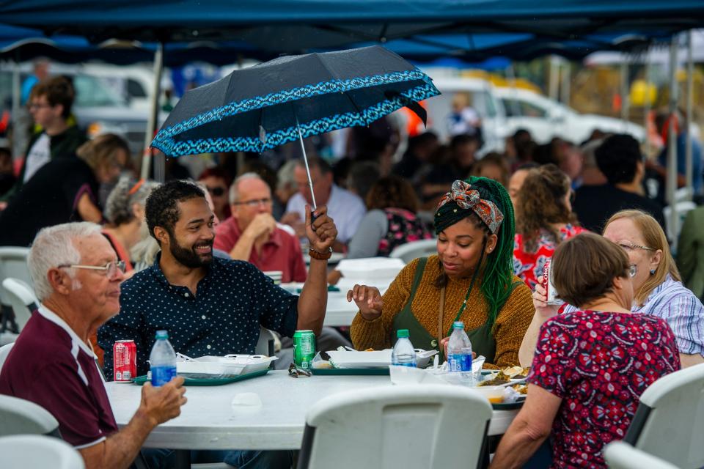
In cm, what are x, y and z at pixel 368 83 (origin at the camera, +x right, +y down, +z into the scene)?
(6, -56, 694)

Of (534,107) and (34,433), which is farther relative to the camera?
(534,107)

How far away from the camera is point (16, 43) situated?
63.8ft

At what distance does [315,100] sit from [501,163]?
6.52 meters

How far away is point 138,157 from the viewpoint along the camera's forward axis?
2139cm

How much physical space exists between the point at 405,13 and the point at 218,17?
1145 mm

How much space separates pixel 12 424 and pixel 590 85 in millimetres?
46593

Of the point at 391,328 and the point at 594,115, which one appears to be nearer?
the point at 391,328

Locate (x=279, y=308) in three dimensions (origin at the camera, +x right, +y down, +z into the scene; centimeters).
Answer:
(-31, 31, 797)

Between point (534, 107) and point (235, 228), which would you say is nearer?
point (235, 228)

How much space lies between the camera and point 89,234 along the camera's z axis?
5863 millimetres

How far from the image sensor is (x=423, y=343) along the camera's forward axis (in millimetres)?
7493

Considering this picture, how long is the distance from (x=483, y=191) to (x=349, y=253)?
5393 millimetres

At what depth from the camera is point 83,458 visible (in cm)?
517

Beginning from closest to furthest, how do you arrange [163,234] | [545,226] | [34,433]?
1. [34,433]
2. [163,234]
3. [545,226]

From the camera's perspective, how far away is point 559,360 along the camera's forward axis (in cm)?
538

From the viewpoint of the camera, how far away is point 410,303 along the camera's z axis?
7.69 meters

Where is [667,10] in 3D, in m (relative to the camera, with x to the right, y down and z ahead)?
(1.84, -1.31, 10.96)

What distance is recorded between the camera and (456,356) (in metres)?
6.33

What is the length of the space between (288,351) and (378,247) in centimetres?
311

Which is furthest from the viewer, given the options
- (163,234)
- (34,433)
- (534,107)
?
(534,107)

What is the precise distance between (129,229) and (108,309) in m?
5.51

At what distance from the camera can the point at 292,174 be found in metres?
18.4
